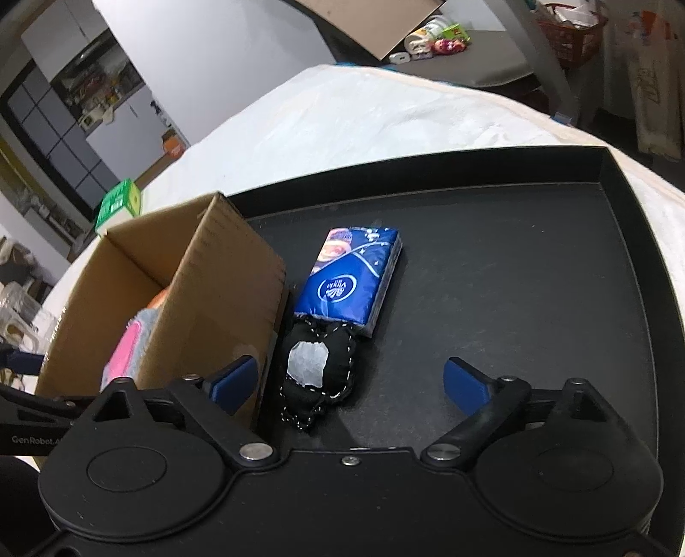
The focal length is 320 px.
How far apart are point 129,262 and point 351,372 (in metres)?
0.205

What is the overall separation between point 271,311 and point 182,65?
1.456m

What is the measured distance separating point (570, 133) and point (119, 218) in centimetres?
67.8

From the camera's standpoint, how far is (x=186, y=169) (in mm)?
518

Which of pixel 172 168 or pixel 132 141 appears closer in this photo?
pixel 172 168

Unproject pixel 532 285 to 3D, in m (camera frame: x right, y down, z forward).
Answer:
(0.101, 0.001, 0.155)

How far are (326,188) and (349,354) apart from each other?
0.144 m

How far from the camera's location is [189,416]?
0.241ft

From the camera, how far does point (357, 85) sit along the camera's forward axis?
1.347 ft

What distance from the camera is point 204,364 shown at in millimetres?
131

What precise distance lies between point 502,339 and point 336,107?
1.229ft

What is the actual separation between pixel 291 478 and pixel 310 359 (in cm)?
10.5

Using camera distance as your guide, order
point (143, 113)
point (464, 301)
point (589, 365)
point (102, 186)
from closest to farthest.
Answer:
point (589, 365)
point (464, 301)
point (143, 113)
point (102, 186)

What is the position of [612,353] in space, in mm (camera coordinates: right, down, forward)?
(132, 35, 116)

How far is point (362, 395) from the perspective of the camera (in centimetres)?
15.9

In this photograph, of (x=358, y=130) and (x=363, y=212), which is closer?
(x=363, y=212)

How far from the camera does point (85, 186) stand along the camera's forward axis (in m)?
2.183

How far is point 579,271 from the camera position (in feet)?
0.481

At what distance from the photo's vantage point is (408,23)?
0.533m

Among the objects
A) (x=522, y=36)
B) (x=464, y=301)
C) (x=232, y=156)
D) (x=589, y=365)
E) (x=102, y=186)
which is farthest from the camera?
(x=102, y=186)

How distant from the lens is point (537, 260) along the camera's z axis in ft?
0.530

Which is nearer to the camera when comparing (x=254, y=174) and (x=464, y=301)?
(x=464, y=301)

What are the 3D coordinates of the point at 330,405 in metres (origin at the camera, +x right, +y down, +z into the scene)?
(-0.010, 0.065, 0.160)
